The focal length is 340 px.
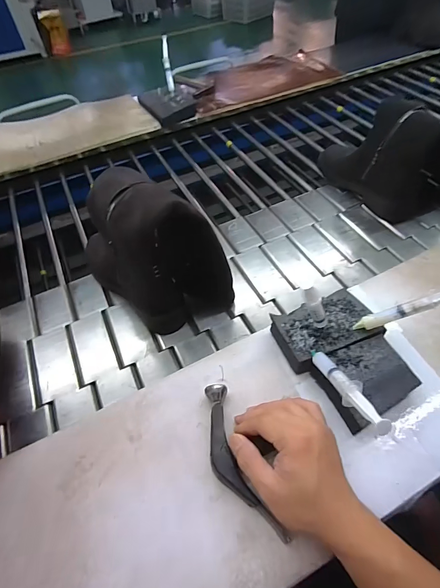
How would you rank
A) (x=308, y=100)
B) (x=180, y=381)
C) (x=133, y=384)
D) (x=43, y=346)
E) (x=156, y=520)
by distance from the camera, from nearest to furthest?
(x=156, y=520) → (x=180, y=381) → (x=133, y=384) → (x=43, y=346) → (x=308, y=100)

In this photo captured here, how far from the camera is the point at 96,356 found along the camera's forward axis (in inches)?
21.23

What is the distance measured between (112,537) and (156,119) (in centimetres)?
94.0

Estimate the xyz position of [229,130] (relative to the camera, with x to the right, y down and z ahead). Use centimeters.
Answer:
(2.7, -47.7, 98.6)

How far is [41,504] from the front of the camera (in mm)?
367

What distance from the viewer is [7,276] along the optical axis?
2.960 ft

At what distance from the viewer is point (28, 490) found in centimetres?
37.6

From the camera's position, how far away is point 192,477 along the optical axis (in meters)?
0.377

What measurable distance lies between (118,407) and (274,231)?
452 mm

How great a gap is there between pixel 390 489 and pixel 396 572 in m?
0.093

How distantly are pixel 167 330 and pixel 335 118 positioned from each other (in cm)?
87.1

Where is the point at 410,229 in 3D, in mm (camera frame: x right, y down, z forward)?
(385, -131, 680)

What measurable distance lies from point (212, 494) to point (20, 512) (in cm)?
20.9

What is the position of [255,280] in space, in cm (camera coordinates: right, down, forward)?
(6.6, -2.6, 61.9)

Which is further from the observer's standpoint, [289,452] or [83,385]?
[83,385]

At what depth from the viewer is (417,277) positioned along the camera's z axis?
0.539m

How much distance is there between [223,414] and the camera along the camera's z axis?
0.414 m

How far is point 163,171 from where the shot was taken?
0.876 meters

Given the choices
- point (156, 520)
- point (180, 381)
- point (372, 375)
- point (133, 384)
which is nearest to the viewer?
point (156, 520)

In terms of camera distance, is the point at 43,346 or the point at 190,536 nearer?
the point at 190,536

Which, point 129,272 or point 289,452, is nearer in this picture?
point 289,452

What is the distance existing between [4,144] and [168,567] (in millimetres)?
999

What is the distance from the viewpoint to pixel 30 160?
850 millimetres
